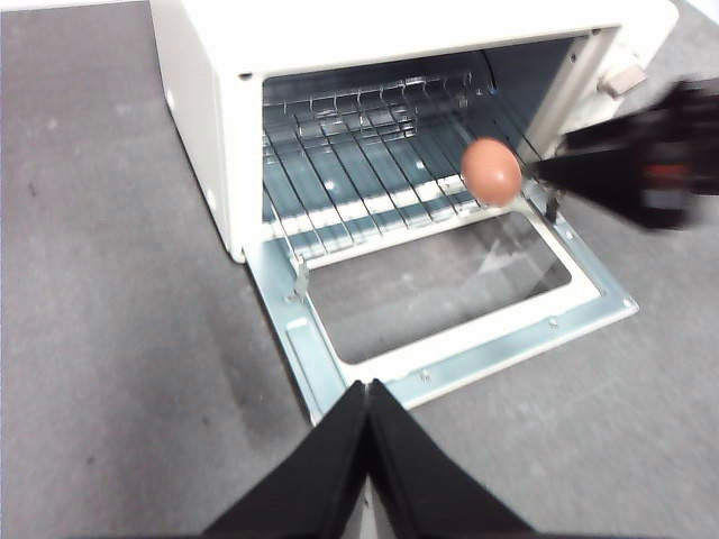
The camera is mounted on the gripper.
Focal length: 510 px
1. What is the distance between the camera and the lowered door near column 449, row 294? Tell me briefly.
Roughly 18.1 in from the viewpoint.
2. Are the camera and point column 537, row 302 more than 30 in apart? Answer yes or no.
No
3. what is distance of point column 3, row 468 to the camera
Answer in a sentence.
The camera is 12.7 in from point column 3, row 468.
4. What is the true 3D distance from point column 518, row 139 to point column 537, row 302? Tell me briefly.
roughly 6.3 in
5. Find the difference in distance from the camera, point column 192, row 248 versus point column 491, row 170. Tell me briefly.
2.4 in, approximately.
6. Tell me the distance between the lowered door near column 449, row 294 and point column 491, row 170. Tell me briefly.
Around 5.0 in, point to point.
